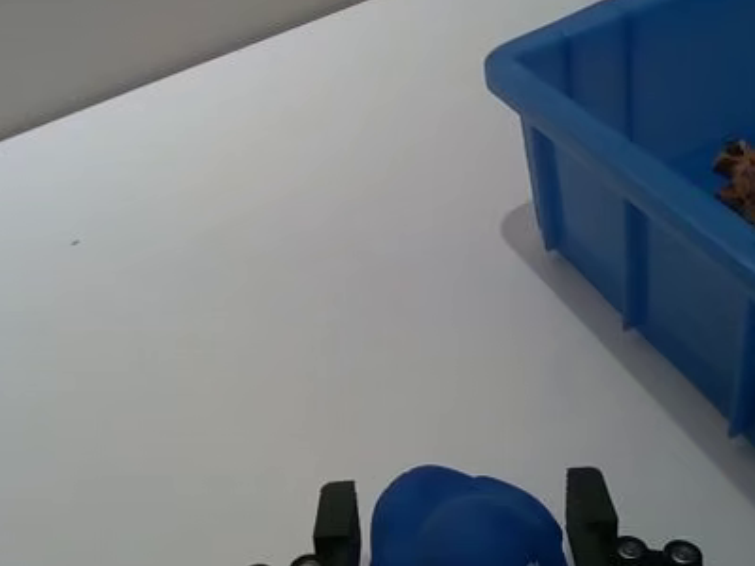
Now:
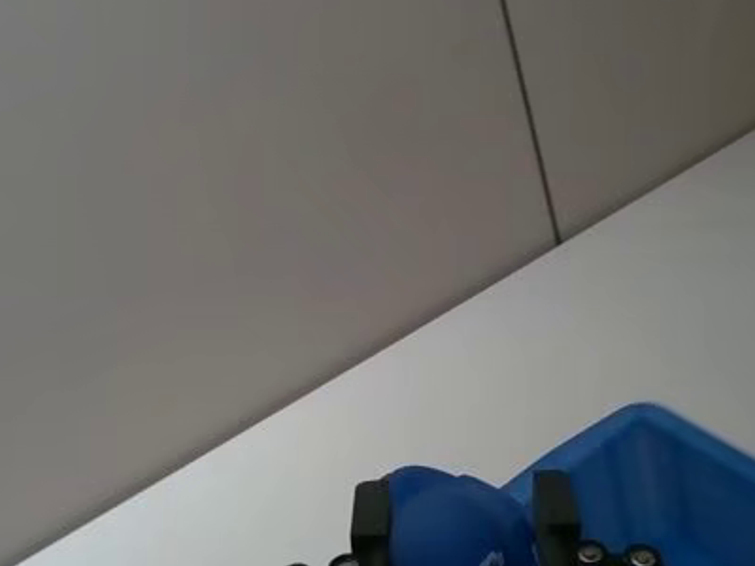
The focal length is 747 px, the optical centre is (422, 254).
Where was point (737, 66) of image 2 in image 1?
out of view
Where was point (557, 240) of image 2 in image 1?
out of view
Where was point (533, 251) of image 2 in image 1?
out of view
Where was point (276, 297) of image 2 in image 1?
out of view
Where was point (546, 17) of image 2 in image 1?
out of view
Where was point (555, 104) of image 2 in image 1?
out of view
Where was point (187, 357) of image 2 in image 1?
out of view
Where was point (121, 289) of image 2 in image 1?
out of view
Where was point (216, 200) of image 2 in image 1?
out of view
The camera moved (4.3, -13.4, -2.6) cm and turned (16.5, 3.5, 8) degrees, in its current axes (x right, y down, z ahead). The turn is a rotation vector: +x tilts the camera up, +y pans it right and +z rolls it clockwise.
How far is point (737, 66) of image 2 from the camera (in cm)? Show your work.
In image 1: out of view, so can't triangulate
Estimated depth: about 69.1 cm
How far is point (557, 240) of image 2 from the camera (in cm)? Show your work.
In image 1: out of view, so can't triangulate
Estimated depth: about 63.2 cm
